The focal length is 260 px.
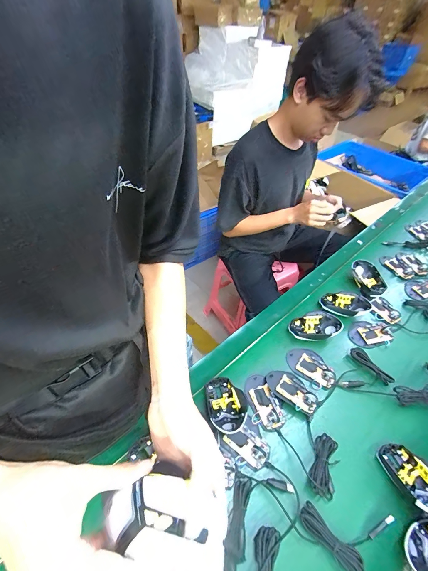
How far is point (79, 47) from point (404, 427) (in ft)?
2.364

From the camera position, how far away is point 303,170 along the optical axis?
915 millimetres

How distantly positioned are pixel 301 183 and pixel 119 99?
0.889 m

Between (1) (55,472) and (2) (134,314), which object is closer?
(1) (55,472)

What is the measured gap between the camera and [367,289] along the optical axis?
744mm

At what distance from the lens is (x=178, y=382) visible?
0.305 meters

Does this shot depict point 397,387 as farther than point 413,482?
Yes

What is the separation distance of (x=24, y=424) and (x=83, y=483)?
0.109m

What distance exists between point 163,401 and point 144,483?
0.074 meters

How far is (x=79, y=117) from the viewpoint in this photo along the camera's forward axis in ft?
0.552

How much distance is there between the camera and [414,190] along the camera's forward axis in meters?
1.161

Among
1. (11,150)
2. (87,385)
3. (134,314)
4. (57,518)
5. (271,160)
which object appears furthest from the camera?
(271,160)

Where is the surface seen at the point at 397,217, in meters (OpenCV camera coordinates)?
(0.733, -0.270, 1.051)

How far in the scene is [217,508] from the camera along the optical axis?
0.232m

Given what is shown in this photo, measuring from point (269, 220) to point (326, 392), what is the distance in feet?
1.952

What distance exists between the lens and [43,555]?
195 mm

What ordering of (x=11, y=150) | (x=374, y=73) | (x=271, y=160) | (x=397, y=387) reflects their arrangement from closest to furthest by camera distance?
(x=11, y=150)
(x=397, y=387)
(x=374, y=73)
(x=271, y=160)

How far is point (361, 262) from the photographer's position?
78.2 centimetres

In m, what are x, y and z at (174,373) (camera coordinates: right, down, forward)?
(-0.047, 0.104, 0.311)

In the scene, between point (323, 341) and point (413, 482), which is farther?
point (323, 341)

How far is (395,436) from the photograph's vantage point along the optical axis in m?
0.511

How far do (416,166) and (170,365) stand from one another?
1984 mm

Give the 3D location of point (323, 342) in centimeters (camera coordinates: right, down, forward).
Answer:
(26.3, 13.6, 63.0)
